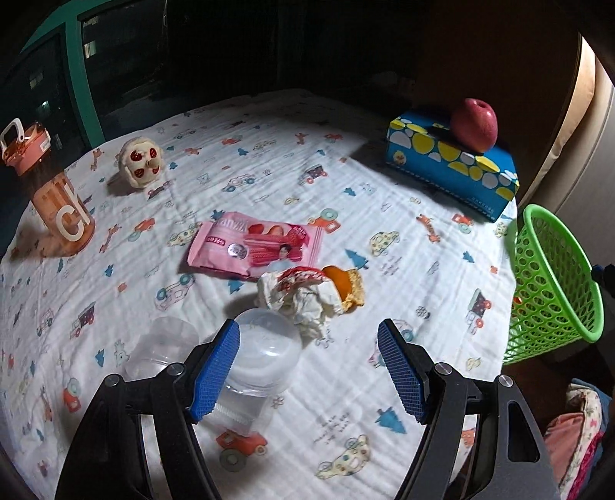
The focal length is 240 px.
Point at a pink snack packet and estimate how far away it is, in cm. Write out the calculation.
Pixel: (256, 244)
Opposite edges: (250, 278), (260, 220)
Size in pixels = √((260 − 250)² + (278 − 220)²) = 59 px
True size ≈ 6.1 cm
Distance = focal length × true size / size in pixels = 240 × 6.1 / 59 = 24.8 cm
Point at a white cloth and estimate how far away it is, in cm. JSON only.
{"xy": [384, 215], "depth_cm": 28.9}
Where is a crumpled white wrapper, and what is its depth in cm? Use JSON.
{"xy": [304, 296], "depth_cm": 15.5}
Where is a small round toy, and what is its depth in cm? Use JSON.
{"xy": [139, 167], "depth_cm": 27.6}
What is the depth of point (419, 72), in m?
0.323
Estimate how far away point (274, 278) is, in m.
0.170
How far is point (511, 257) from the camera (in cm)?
24.4
